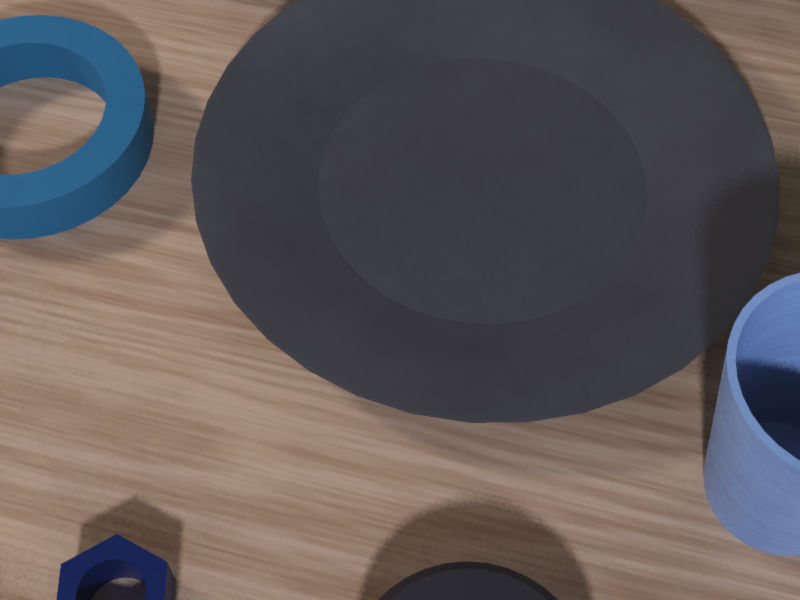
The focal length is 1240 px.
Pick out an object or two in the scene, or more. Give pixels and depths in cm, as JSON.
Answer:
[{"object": "plate", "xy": [486, 199], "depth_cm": 55.2}]

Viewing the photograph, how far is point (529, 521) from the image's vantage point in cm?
47.8

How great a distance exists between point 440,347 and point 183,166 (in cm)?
15.3

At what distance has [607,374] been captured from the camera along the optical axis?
491 mm

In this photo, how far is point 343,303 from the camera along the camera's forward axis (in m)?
0.518

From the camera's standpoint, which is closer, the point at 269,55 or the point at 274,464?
the point at 274,464

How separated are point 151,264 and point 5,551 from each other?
137 mm

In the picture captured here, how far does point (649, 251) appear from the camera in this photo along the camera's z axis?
0.535 meters

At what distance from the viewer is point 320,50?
23.02 inches

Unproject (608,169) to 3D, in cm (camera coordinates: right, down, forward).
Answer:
(9.4, -5.9, 56.1)

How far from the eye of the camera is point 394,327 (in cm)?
51.3

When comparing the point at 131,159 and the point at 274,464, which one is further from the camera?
the point at 131,159

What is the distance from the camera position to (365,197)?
0.552 metres

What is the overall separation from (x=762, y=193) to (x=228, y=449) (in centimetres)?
25.2

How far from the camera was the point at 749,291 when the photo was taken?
0.507 m

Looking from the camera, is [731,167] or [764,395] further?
[731,167]

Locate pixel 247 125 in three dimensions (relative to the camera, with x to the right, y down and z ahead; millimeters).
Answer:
(-69, -79, 558)

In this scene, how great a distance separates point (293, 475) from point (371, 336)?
0.065 meters
